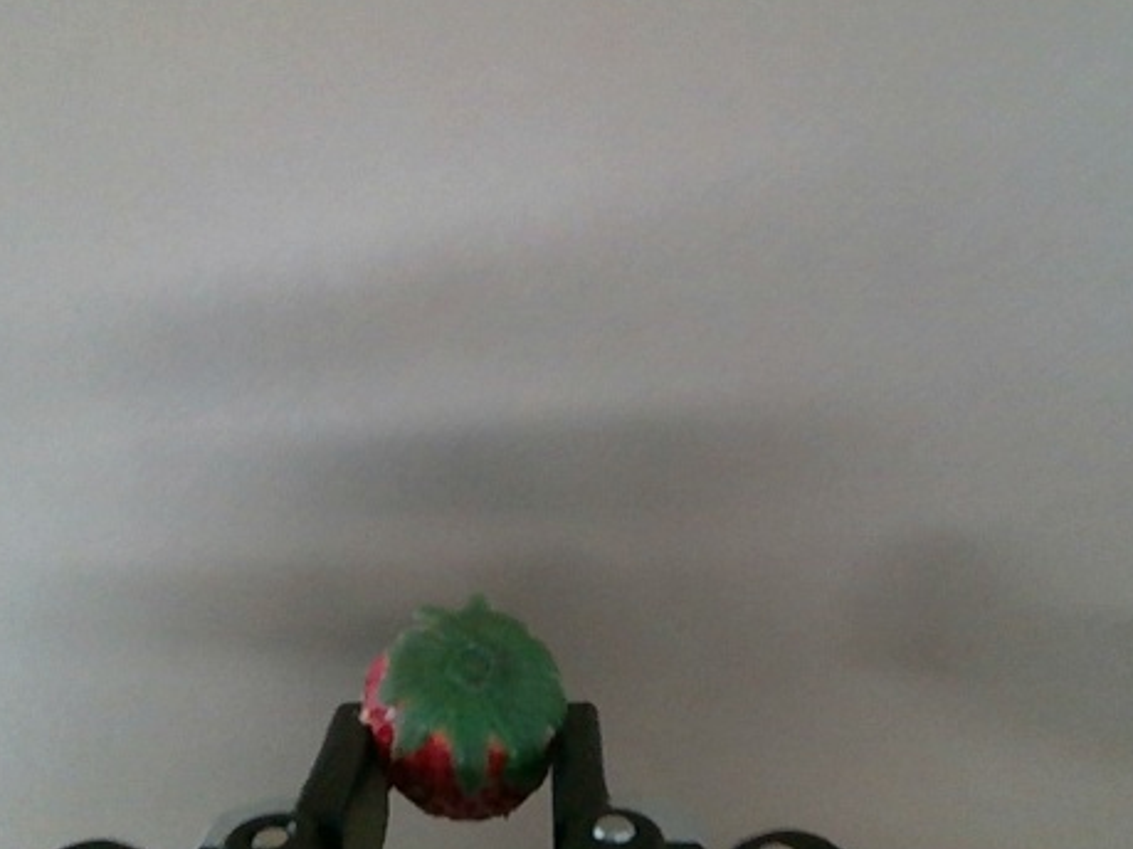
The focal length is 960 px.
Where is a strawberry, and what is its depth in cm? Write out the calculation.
Location: (457, 712)
Endpoints: (393, 785), (537, 640)
Size in pixels = sqrt((537 - 393)^2 + (785 - 640)^2) = 204 px
Actual size ≈ 3.1 cm
Depth = focal length * actual size / size in pixels = 960 * 3.1 / 204 = 14.6 cm
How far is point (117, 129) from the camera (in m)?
0.358
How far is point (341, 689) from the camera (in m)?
0.334
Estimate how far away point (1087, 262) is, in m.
0.235
